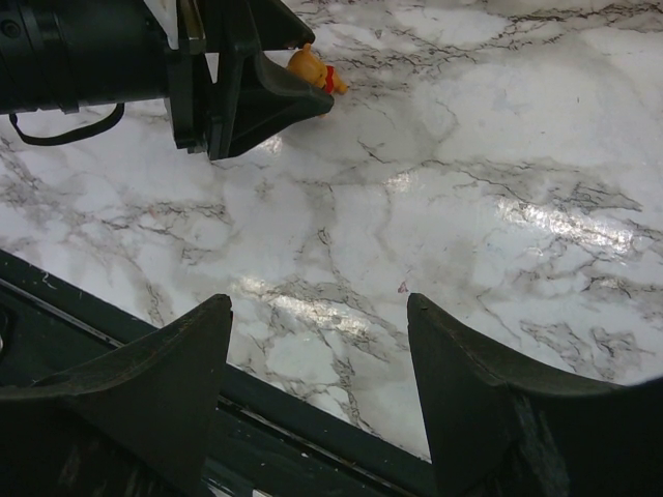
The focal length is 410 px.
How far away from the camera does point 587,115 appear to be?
0.255m

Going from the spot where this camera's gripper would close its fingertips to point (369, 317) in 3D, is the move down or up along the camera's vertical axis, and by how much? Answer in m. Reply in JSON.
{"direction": "down", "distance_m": 0.029}

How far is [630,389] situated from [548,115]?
266 mm

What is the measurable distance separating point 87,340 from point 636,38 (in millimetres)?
479

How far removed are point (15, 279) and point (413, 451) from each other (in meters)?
0.403

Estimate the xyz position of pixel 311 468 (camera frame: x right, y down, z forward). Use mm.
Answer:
(-18, 167, 309)

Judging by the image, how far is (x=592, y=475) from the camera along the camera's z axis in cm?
4.7

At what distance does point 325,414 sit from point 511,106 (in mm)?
255

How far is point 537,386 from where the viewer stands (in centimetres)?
6.5

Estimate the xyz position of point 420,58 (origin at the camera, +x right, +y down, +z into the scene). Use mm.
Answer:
(60, -135, 284)

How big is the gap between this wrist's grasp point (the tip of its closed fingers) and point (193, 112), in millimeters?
126

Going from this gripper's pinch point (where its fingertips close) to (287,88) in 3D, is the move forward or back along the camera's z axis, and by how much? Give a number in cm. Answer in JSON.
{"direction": "forward", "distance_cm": 6.5}

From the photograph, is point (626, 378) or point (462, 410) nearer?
point (462, 410)

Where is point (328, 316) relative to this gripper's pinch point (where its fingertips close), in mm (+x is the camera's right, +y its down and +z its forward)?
(2, 29, 154)

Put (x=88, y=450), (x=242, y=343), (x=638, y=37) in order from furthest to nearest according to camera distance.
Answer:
(x=242, y=343)
(x=638, y=37)
(x=88, y=450)

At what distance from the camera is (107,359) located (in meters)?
0.089

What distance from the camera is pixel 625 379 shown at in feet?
0.818

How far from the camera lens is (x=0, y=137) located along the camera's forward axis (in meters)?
0.397

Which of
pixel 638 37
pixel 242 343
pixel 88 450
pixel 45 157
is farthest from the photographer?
pixel 45 157

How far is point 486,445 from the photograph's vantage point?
2.76 inches

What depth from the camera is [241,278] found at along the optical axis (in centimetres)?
32.3

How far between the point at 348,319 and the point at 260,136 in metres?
0.142

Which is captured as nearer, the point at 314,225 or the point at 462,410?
the point at 462,410

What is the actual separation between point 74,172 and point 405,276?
12.42 inches

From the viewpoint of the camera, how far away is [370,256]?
29.4 cm

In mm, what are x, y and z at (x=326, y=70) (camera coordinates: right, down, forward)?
(-5, -119, 269)

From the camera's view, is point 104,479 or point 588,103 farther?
point 588,103
